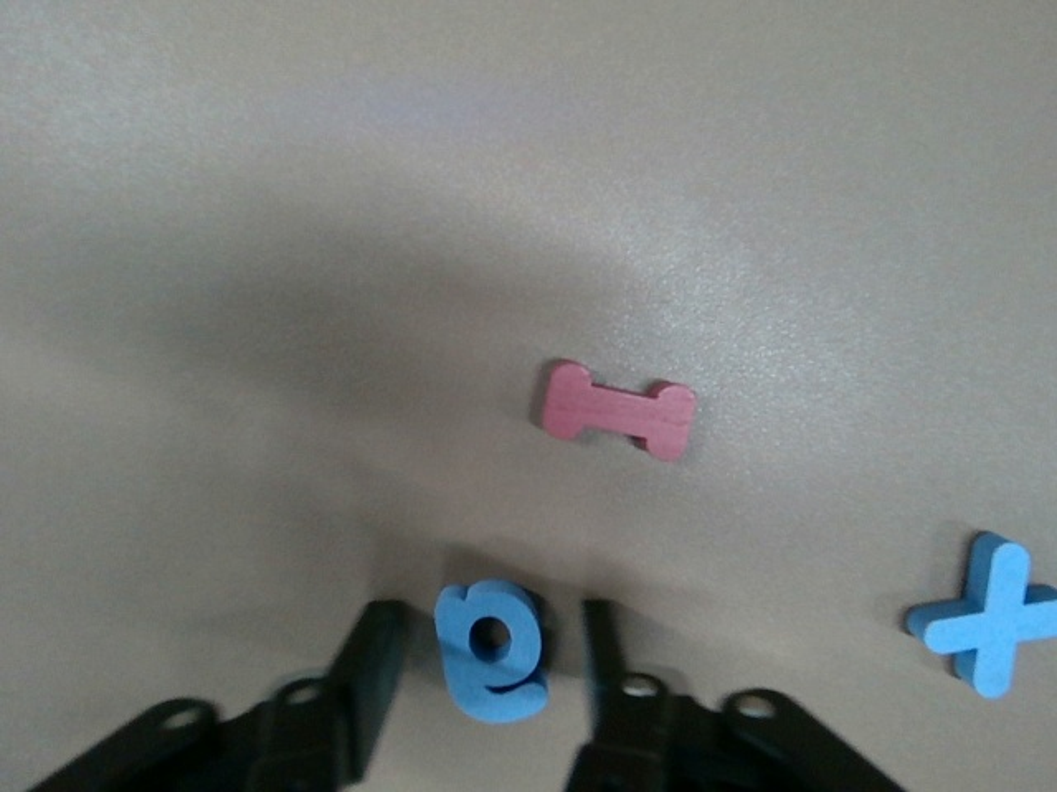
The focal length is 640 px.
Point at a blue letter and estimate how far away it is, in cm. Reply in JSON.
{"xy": [491, 649], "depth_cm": 15.3}
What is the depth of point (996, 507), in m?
0.15
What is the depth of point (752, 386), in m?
0.15
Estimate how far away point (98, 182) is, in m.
0.14
